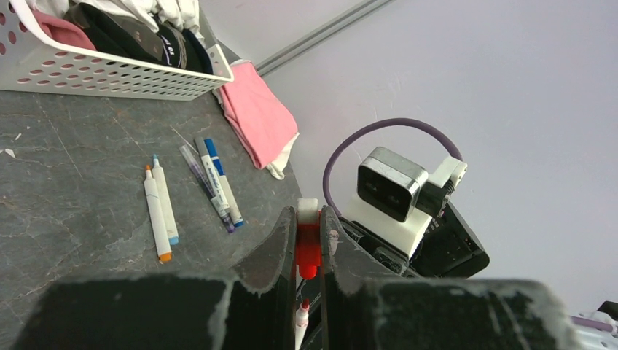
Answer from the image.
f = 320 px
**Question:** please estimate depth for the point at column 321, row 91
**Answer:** I'd say 33.1 inches.

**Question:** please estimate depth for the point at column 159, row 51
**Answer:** I'd say 13.4 inches.

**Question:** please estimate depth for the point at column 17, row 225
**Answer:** I'd say 9.1 inches.

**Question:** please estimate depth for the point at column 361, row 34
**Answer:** I'd say 32.2 inches.

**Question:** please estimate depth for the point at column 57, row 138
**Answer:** I'd say 11.2 inches.

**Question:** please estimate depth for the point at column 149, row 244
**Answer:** I'd say 12.8 inches.

